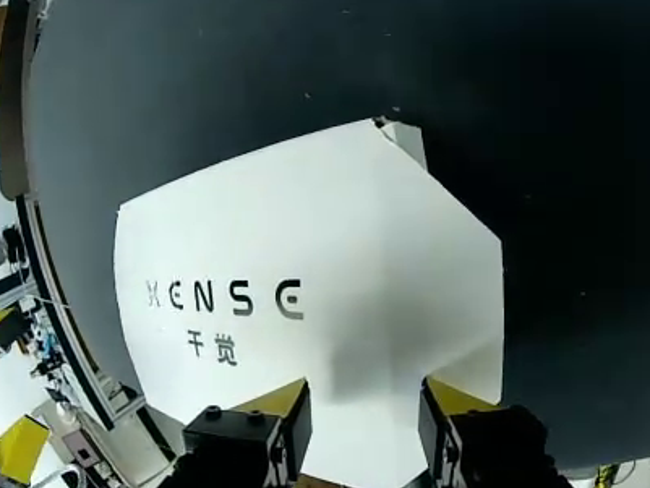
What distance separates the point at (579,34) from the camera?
8.6 centimetres
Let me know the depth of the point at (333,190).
11.7 centimetres
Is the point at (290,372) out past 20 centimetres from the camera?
nope
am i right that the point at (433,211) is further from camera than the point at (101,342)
nope
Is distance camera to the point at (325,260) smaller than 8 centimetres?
nope
